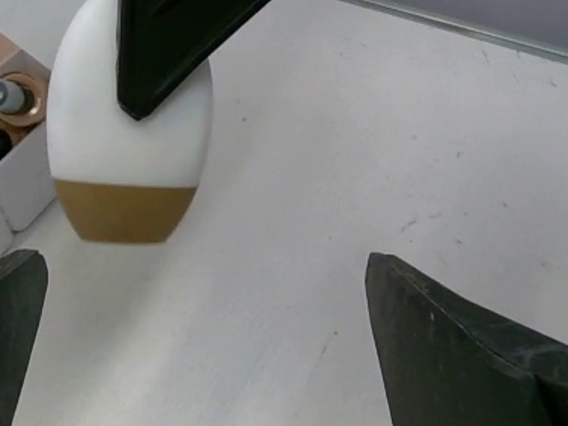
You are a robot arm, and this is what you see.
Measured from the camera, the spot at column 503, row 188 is 18 in away.
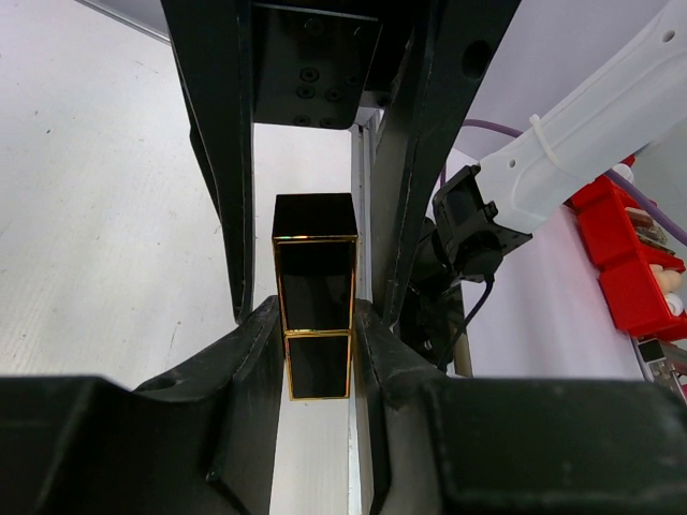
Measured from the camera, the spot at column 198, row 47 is 4 in away.
